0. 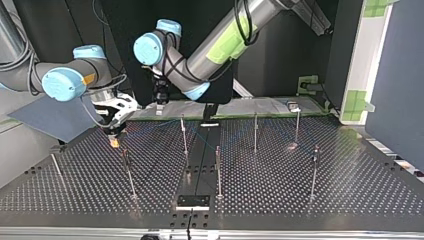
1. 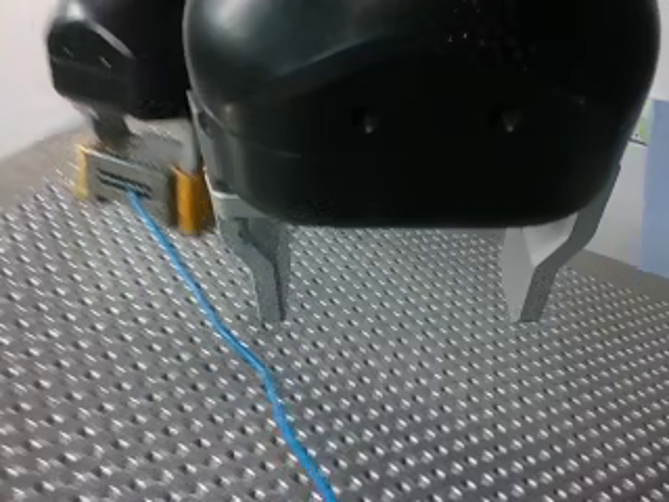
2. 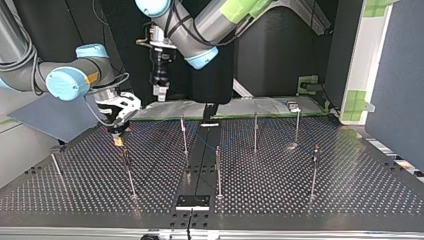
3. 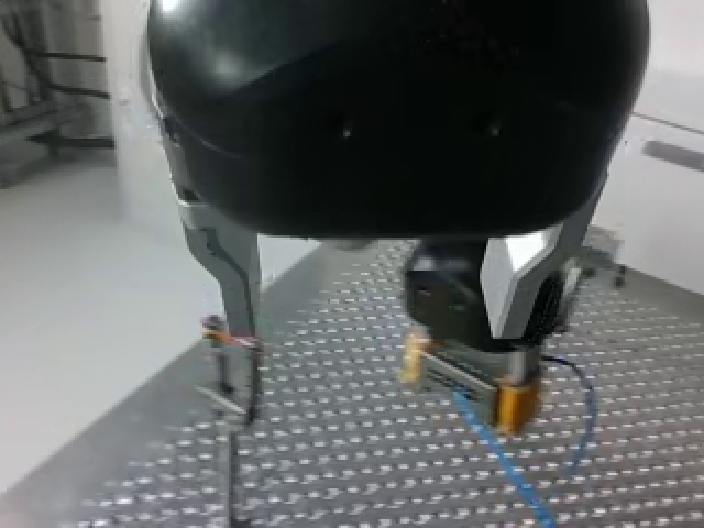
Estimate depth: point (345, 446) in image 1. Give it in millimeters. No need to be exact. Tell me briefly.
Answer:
Maybe 402 millimeters.
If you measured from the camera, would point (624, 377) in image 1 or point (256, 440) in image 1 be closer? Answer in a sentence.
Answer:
The closer one is point (256, 440) in image 1.
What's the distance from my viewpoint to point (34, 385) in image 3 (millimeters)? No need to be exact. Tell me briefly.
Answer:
1437 millimeters or so.
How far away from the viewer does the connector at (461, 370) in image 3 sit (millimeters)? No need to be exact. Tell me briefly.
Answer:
Around 333 millimeters.
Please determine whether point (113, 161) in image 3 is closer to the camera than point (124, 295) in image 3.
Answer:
nope
